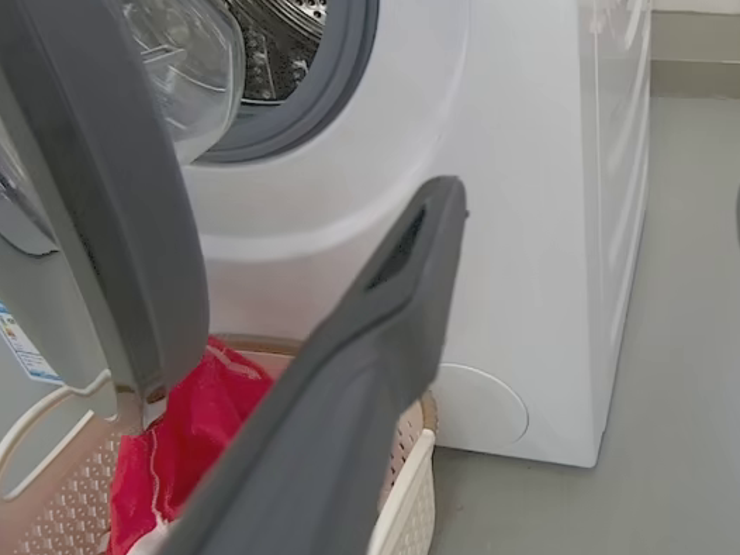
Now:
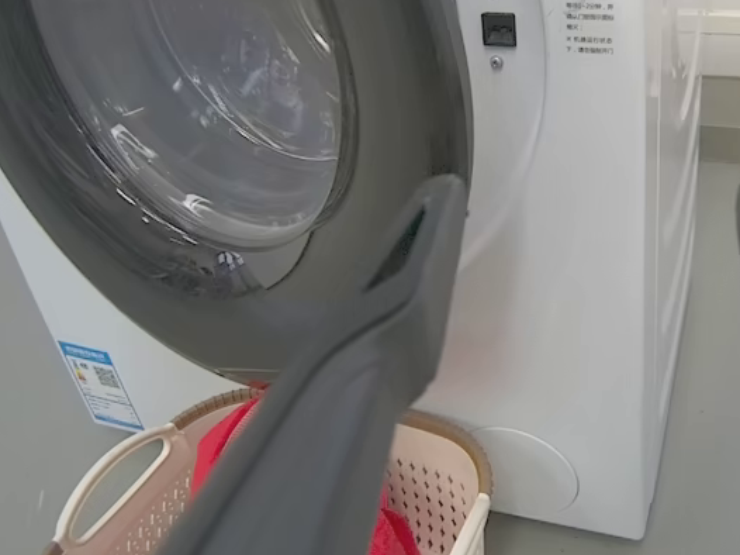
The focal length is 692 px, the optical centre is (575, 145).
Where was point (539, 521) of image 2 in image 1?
[488, 454]
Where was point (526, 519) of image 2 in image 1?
[475, 452]
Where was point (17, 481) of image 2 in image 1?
out of view
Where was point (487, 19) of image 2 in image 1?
out of view
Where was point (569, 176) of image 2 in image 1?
[501, 101]
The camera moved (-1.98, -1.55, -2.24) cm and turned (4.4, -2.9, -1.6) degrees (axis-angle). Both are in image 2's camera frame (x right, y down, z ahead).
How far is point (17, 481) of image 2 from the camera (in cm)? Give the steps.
Match in image 1: out of view, so can't triangulate
Estimated depth ≈ 70.3 cm
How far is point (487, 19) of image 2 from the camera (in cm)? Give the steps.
Match in image 1: out of view, so can't triangulate
Estimated depth ≈ 43.7 cm
